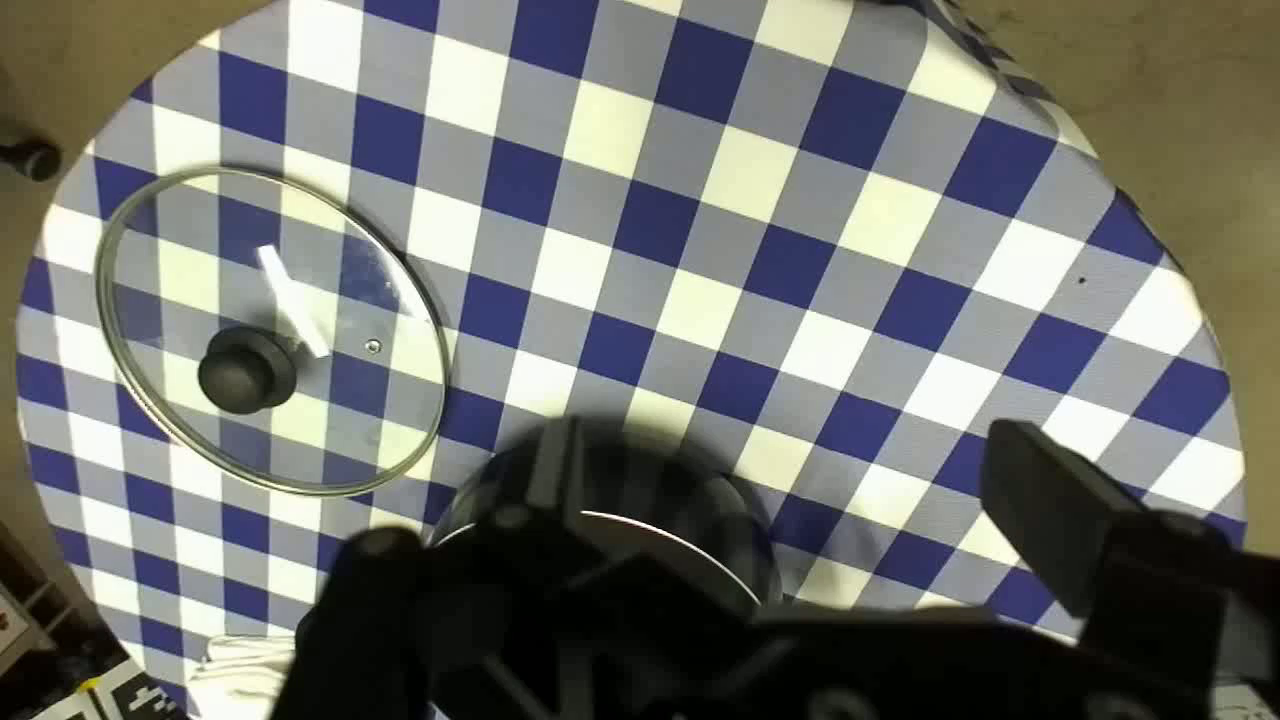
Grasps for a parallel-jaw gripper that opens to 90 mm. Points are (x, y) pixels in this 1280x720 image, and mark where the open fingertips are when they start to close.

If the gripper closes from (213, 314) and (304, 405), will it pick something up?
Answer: Yes

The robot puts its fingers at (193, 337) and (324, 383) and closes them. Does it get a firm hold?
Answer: Yes

